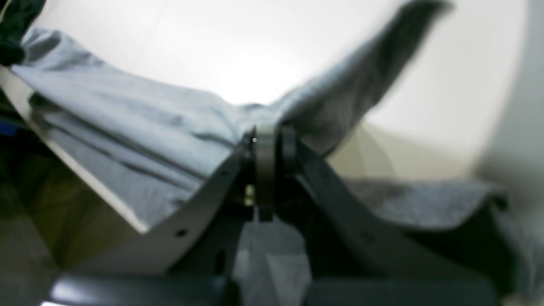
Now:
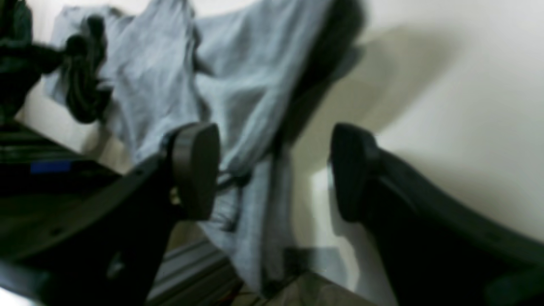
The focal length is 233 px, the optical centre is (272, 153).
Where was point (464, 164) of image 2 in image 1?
out of view
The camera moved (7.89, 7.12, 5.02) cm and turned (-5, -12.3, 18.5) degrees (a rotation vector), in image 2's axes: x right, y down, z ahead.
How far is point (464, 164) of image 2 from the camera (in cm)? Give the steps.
Match in image 1: out of view, so can't triangulate
Depth by eye ≈ 11.6 cm
